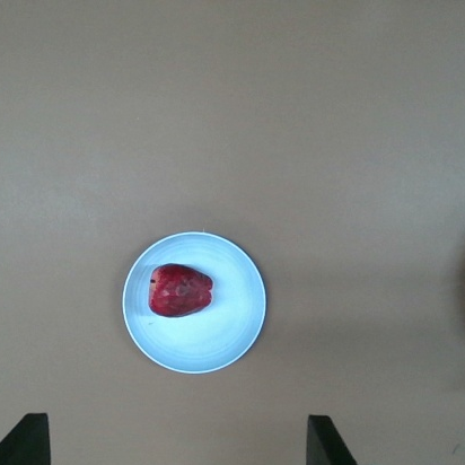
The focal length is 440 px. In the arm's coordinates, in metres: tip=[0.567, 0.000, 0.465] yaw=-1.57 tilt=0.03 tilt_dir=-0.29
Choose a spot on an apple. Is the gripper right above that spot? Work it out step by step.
Apple: pixel (181, 289)
Going straight down, the gripper lands at: (195, 303)
Gap right in the image ≈ -0.019 m
Gap up in the image ≈ 0.021 m
Image right, in the arm's axes = (cos(yaw), sin(yaw)) = (cos(-1.57), sin(-1.57)) = (0.001, -1.000)
Image up, in the arm's axes = (-sin(yaw), cos(yaw)) = (1.000, 0.001)
Move = gap right × image right + gap up × image up = -0.019 × (0.001, -1.000) + 0.021 × (1.000, 0.001) = (0.021, 0.019) m
Target = tip + move = (0.567, 0.000) + (0.021, 0.019) = (0.588, 0.019) m
Length of the move = √(0.021² + 0.019²) = 0.028 m
Lined up (within 0.02 m)? 0.028 ≥ 0.02, so no
